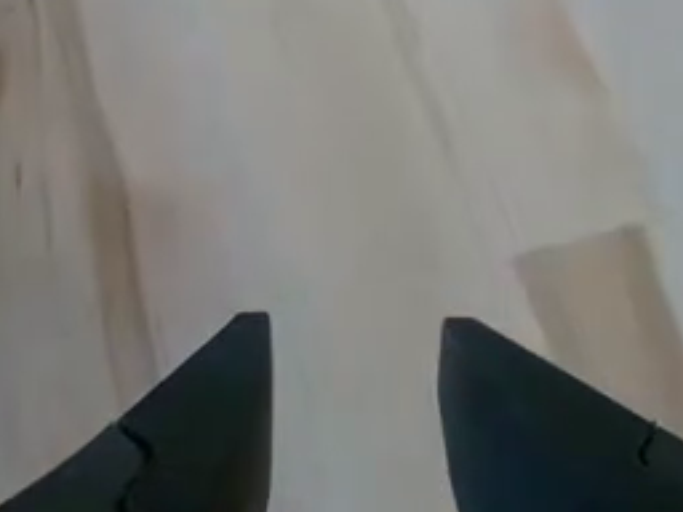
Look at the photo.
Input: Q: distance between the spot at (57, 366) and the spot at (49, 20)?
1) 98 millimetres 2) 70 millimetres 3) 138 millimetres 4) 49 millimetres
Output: 1
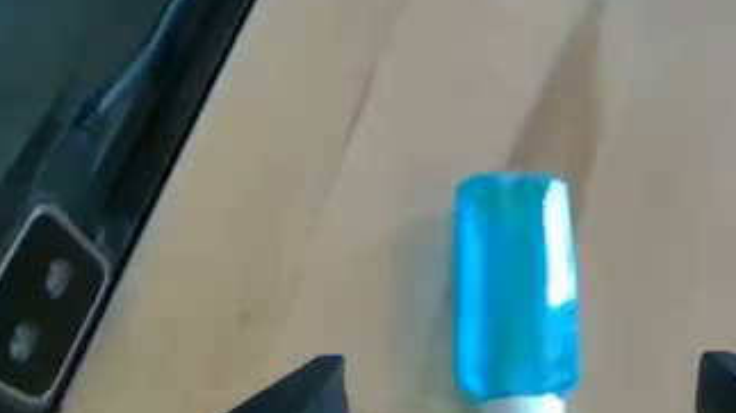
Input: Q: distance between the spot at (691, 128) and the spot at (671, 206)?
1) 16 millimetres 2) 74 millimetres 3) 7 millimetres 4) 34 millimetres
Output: 4
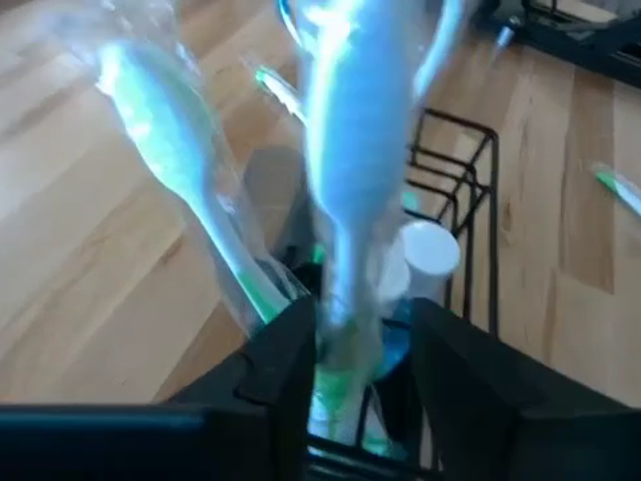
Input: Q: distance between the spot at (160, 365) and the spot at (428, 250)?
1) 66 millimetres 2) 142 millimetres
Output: 2
